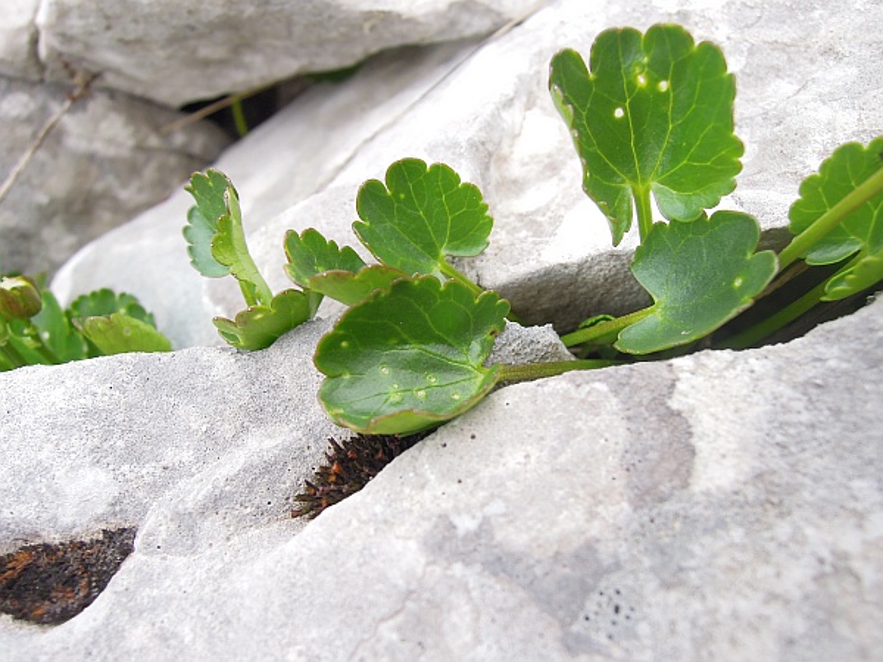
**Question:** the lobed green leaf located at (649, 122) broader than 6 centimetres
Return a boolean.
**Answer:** False

